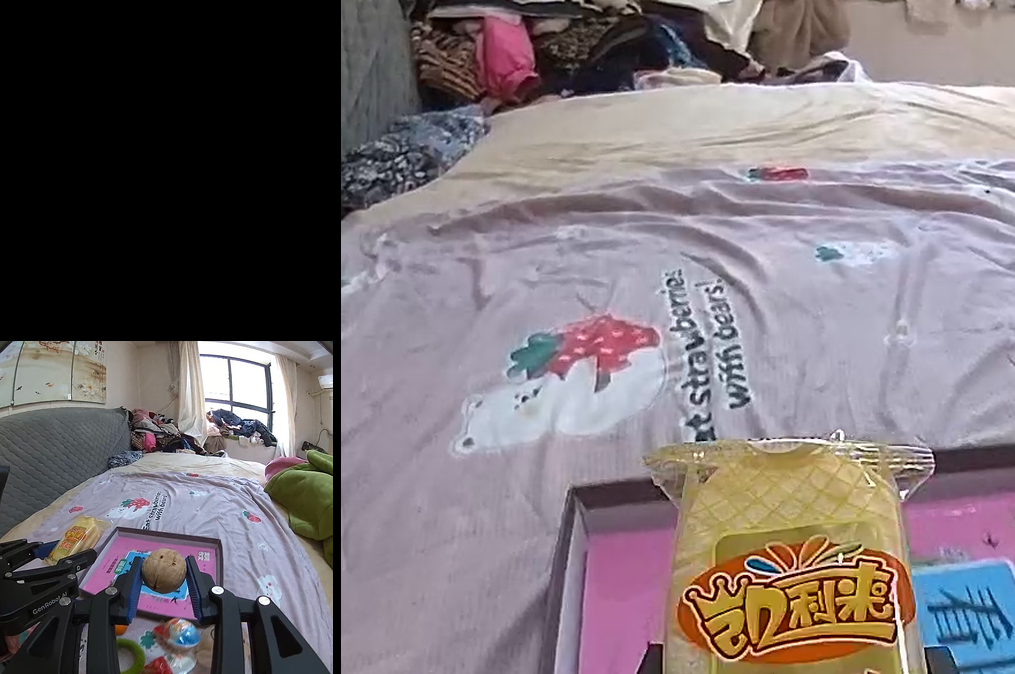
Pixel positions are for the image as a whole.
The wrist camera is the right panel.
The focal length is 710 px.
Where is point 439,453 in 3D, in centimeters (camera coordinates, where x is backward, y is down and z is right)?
(-45.8, 7.2, -16.2)

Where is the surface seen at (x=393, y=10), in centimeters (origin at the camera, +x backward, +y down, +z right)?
(-143.8, -77.3, -67.5)

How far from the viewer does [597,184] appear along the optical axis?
0.95 m

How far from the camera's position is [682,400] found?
0.48 meters

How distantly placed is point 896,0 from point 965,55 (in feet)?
1.16

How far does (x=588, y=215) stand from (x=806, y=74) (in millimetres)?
1639

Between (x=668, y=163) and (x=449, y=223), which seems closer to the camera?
(x=449, y=223)

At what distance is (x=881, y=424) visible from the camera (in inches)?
17.23

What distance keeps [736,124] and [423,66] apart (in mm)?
844

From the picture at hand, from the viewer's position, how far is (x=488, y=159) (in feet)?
3.95

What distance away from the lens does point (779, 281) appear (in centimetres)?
60.5

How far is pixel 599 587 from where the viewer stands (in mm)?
348

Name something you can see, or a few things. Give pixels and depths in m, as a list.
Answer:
- purple strawberry bedsheet (379, 522): 0.407 m

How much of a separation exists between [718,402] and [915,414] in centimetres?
13.0

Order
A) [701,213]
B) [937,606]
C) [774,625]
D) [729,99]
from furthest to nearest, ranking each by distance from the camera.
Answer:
[729,99] → [701,213] → [937,606] → [774,625]

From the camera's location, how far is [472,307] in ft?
2.07

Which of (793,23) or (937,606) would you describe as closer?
(937,606)

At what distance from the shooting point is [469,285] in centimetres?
67.2
